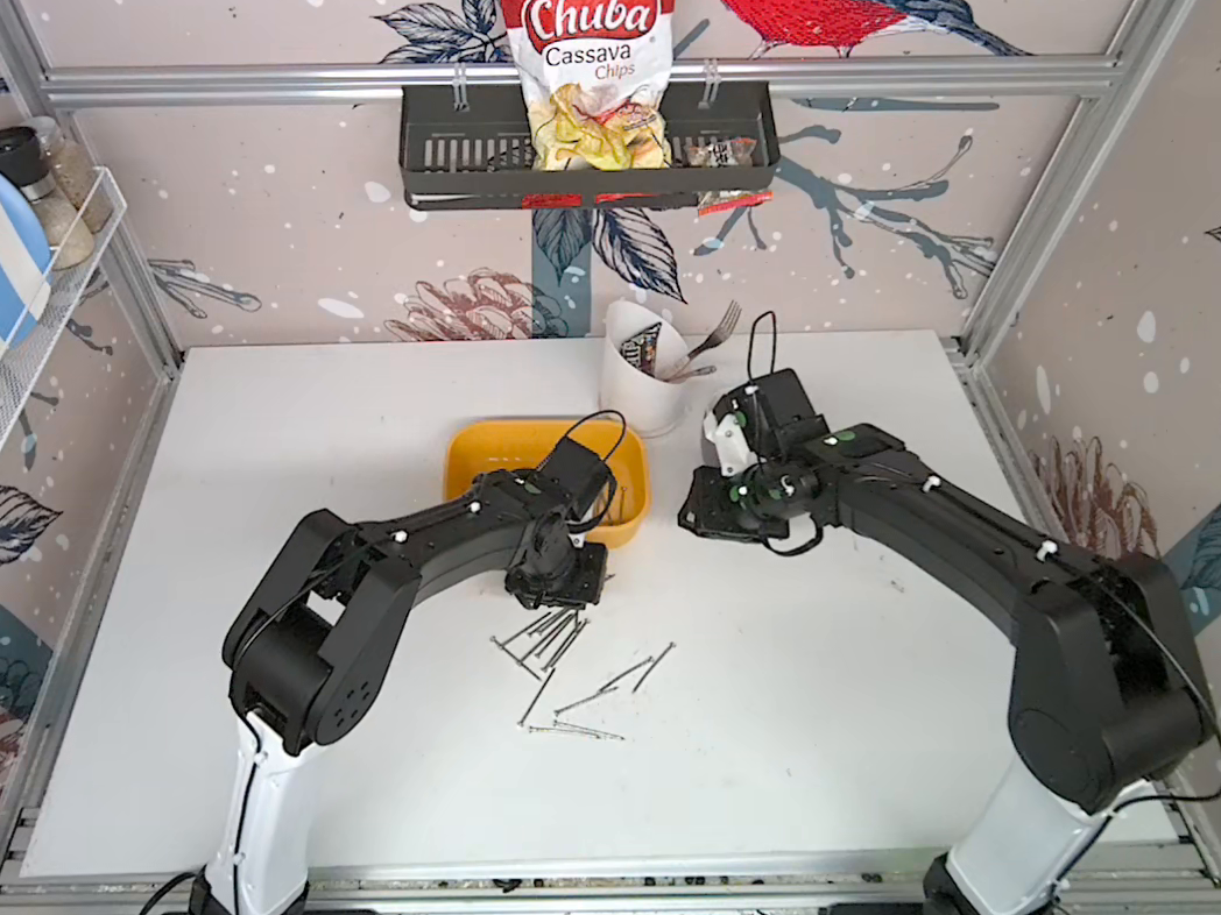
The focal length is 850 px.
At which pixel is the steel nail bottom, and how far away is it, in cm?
(531, 728), 88.5 cm
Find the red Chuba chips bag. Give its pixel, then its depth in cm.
(592, 16), 81.5 cm
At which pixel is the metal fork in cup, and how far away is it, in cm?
(727, 327), 106.3 cm
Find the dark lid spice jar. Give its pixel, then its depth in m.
(33, 154), 0.806 m
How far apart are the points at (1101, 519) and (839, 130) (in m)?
0.569
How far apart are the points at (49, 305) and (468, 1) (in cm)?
53.8
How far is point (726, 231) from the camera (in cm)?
116.8
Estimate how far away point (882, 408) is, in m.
1.199
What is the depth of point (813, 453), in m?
0.673
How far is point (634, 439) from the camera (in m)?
1.053
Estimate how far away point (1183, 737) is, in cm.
48.9
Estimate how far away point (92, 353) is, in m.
1.106
